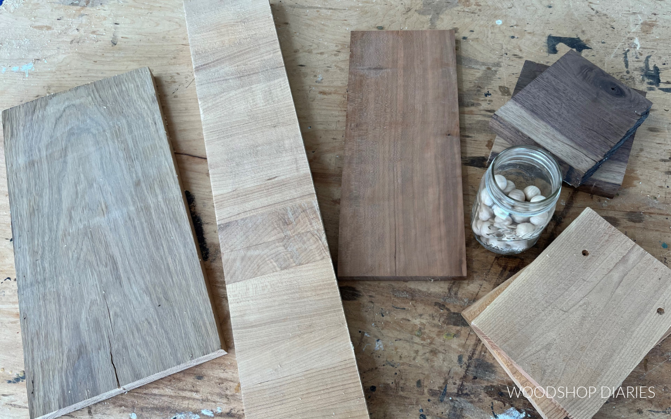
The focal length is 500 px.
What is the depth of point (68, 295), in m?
0.575
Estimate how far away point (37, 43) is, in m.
0.758
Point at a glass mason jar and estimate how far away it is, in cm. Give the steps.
Pixel: (516, 199)
Edge pixels: (492, 250), (539, 148)
Span in pixels = sqrt((539 - 492)^2 + (250 - 148)^2) = 112 px
Actual span: about 11.7 cm
Depth = focal length * actual span / span in pixels = 500 * 11.7 / 112 = 52.2 cm
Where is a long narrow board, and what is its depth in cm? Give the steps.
Pixel: (402, 158)
Edge pixels: (402, 32), (402, 277)
Span in pixels = 277 - 32 = 245 px
Actual span: about 29.5 cm
Depth = focal length * actual span / span in pixels = 500 * 29.5 / 245 = 60.2 cm
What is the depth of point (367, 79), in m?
0.647
